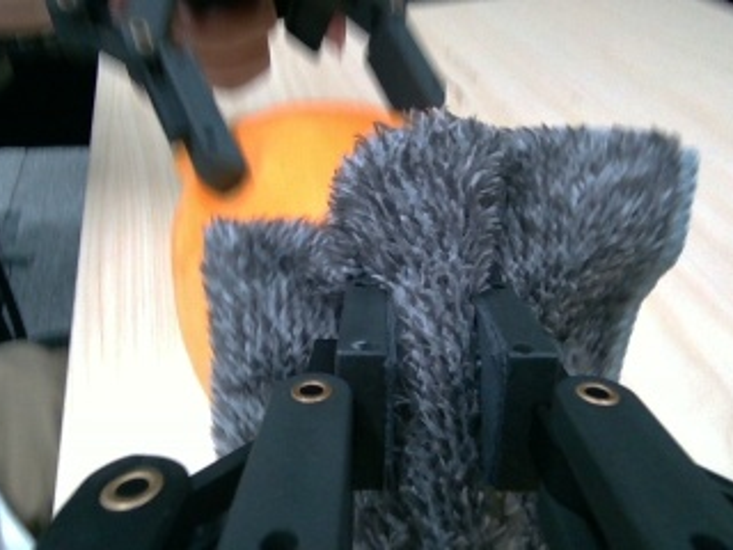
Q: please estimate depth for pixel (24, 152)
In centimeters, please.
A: 153.8 centimeters
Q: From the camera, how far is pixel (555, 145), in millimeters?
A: 85 millimeters
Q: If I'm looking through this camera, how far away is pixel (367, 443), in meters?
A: 0.074 meters
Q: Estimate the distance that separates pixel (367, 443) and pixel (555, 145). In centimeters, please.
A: 5.9 centimeters
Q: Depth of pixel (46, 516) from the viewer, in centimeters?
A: 26.4 centimeters
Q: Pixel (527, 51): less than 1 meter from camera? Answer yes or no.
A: yes
